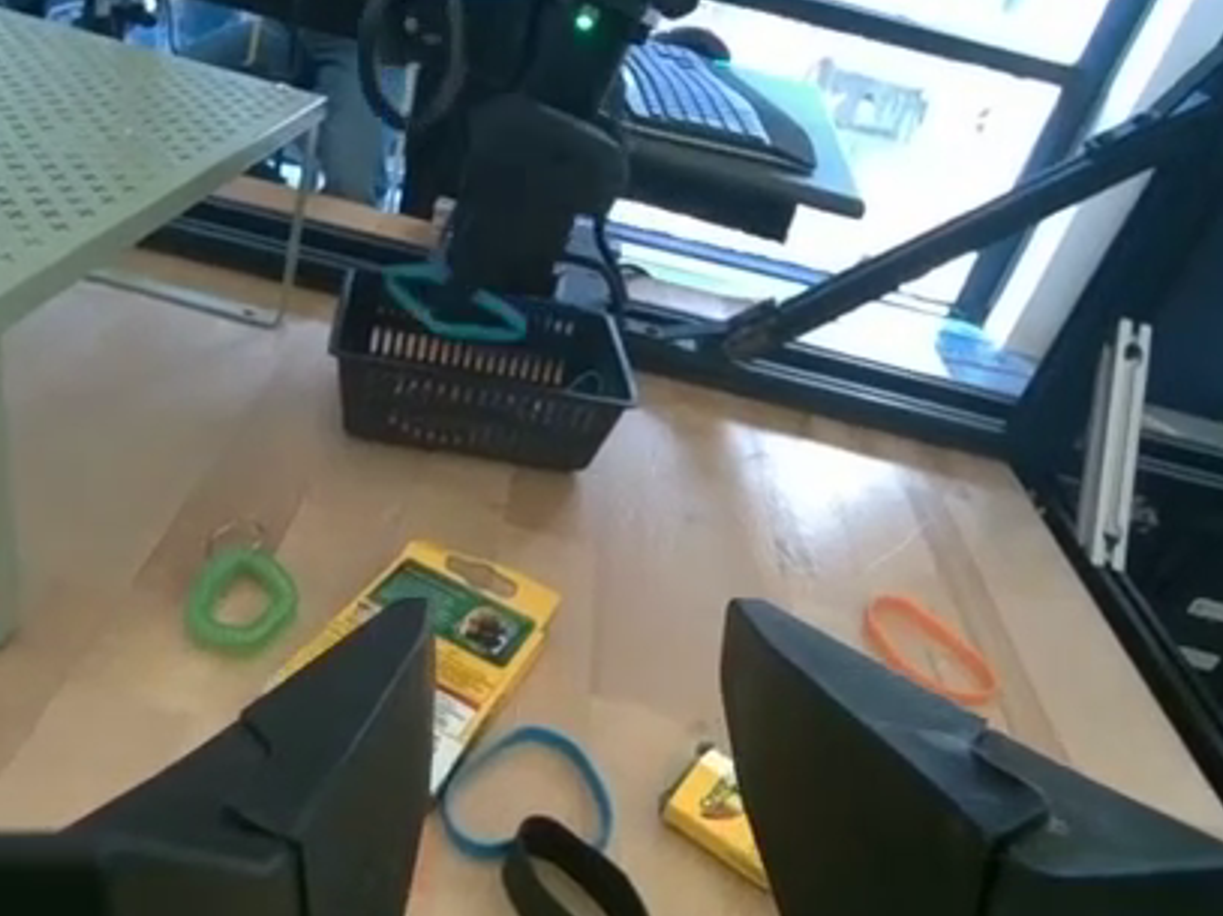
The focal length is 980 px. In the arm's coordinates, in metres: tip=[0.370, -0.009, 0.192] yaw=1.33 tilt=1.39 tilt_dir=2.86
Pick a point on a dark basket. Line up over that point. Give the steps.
Dark basket: at (521, 403)
Going straight down, the gripper lands: below the image
Offset right in the image: about 0.038 m
Offset up in the image: about 0.347 m
Image right, in the arm's axes = (cos(yaw), sin(yaw)) = (cos(1.33), sin(1.33)) = (0.238, 0.971)
Image up, in the arm's axes = (-sin(yaw), cos(yaw)) = (-0.971, 0.238)
Move = offset right * image right + offset up * image up = 0.038 * (0.238, 0.971) + 0.347 * (-0.971, 0.238) = (-0.328, 0.119) m
New position = tip + move = (0.370, -0.009) + (-0.328, 0.119) = (0.042, 0.110) m
Length of the move = sqrt((-0.328)^2 + 0.119^2) = 0.349 m
Lined up already (within 0.02 m)? 0.349 >= 0.02, so no
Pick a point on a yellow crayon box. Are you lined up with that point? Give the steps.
Yellow crayon box: at (494, 611)
Going straight down, the gripper lands: below the image
Offset right in the image: about 0.032 m
Offset up in the image: about 0.229 m
Image right, in the arm's axes = (cos(yaw), sin(yaw)) = (cos(1.33), sin(1.33)) = (0.238, 0.971)
Image up, in the arm's axes = (-sin(yaw), cos(yaw)) = (-0.971, 0.238)
Move = offset right * image right + offset up * image up = 0.032 * (0.238, 0.971) + 0.229 * (-0.971, 0.238) = (-0.215, 0.086) m
New position = tip + move = (0.370, -0.009) + (-0.215, 0.086) = (0.155, 0.077) m
Length of the move = sqrt((-0.215)^2 + 0.086^2) = 0.232 m
Lined up (within 0.02 m)? 0.232 >= 0.02, so no
